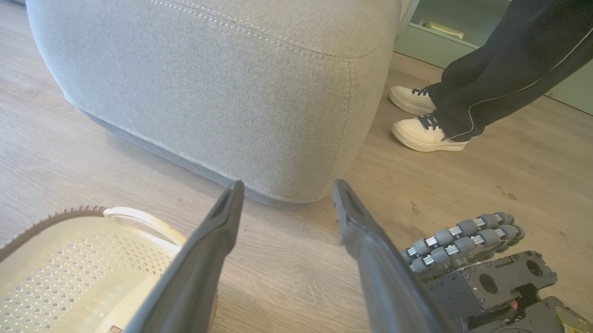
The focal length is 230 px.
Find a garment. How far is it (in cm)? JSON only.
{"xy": [538, 47], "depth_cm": 46.9}
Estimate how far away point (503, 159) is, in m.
0.824
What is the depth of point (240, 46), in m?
0.242
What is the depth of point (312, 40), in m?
0.240
